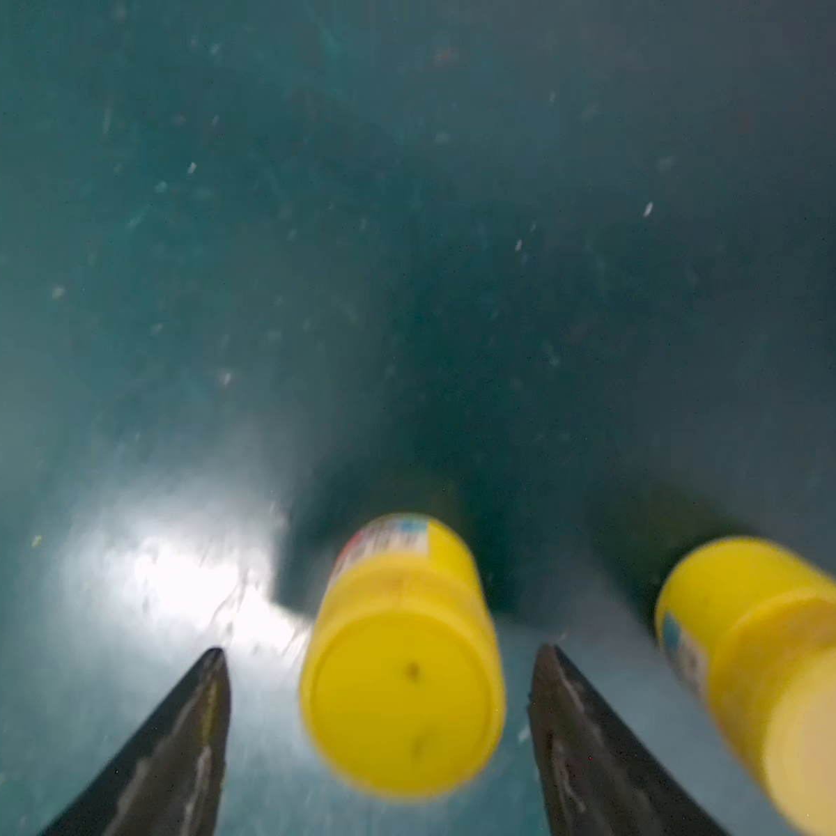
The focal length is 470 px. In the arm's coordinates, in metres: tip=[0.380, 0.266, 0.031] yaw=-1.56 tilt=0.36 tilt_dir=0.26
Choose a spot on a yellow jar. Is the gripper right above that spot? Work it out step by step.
Yellow jar: at (403, 687)
Where the gripper would land: (373, 676)
Offset right in the picture ≈ 0.007 m
Offset up in the picture ≈ 0.013 m, after correcting for the viewing angle (in raw pixels, the point is below the landing spot)
Picture right, in the arm's axes = (cos(yaw), sin(yaw)) = (cos(-1.56), sin(-1.56)) = (0.011, -1.000)
Picture up, in the arm's axes = (-sin(yaw), cos(yaw)) = (1.000, 0.011)
Move = offset right × picture right + offset up × picture up = 0.007 × (0.011, -1.000) + 0.013 × (1.000, 0.011) = (0.013, -0.007) m
Goal = tip + move = (0.380, 0.266) + (0.013, -0.007) = (0.393, 0.259) m
Length of the move = √(0.013² + (-0.007)²) = 0.015 m
Lined up (within 0.02 m)? 0.015 < 0.02, so yes
